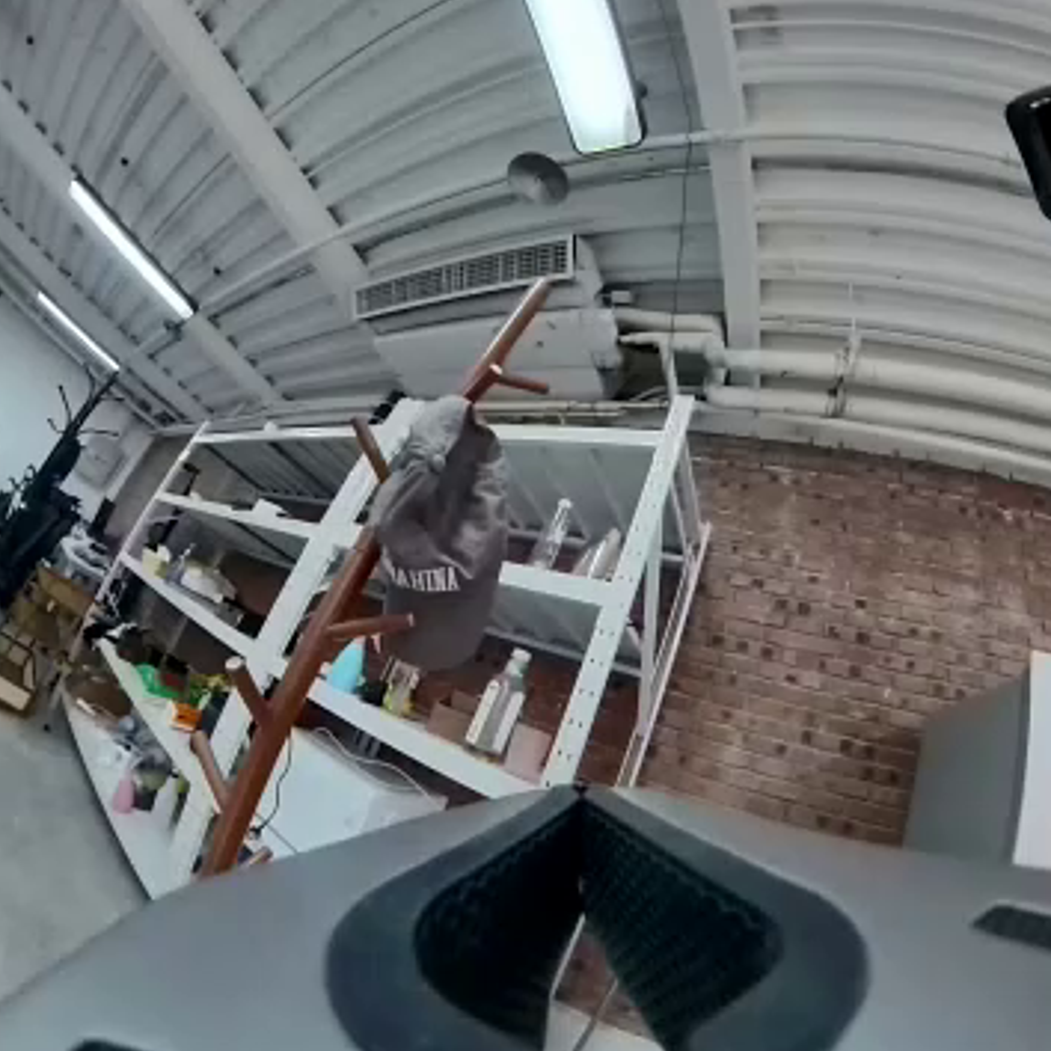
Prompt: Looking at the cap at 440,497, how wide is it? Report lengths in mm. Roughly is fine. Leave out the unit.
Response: 119

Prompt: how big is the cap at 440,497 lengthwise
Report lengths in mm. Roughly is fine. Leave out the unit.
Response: 276

